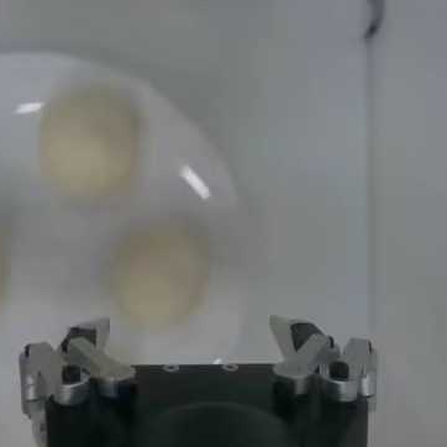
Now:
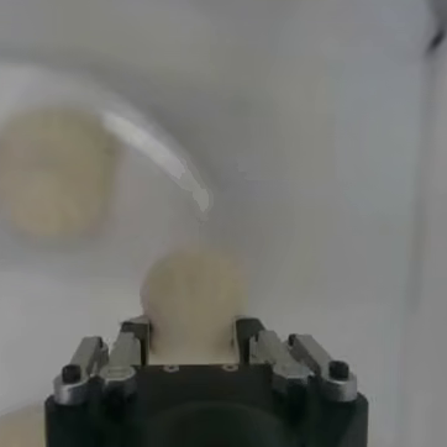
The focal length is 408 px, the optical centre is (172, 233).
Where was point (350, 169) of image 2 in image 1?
[317, 136]
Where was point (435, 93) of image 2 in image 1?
[375, 73]
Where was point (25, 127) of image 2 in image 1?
[65, 105]
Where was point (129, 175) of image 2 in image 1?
[151, 144]
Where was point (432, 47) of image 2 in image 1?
[368, 36]
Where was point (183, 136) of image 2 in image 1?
[188, 111]
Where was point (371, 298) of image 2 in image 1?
[341, 240]
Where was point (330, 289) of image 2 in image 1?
[311, 234]
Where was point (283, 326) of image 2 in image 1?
[278, 266]
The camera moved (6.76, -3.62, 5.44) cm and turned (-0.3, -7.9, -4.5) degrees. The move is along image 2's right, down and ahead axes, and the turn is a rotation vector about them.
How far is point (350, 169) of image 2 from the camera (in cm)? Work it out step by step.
Match in image 1: (317, 136)
Lens distortion: small
Without the rotation = (317, 136) rotated by (0.3, 7.9, 4.5) degrees = (392, 142)
Parallax in x = 392 - 350 = 42 px
Pixels from centre = 392 - 172 = 220 px
Depth = (focal length · move right - pixels from centre · move ahead) / parallax = (408 · 6.76 - 220 · 5.44) / 42 = (2758.08 - 1196.8) / 42 = 1561.28 / 42 = 37.2 cm
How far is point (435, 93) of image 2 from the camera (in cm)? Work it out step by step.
Match in image 1: (375, 73)
Lens distortion: small
Without the rotation = (375, 73) rotated by (0.3, 7.9, 4.5) degrees = (465, 77)
Parallax in x = 465 - 435 = 30 px
Pixels from centre = 465 - 172 = 293 px
Depth = (focal length · move right - pixels from centre · move ahead) / parallax = (408 · 6.76 - 293 · 5.44) / 30 = (2758.08 - 1593.92) / 30 = 1164.16 / 30 = 38.8 cm
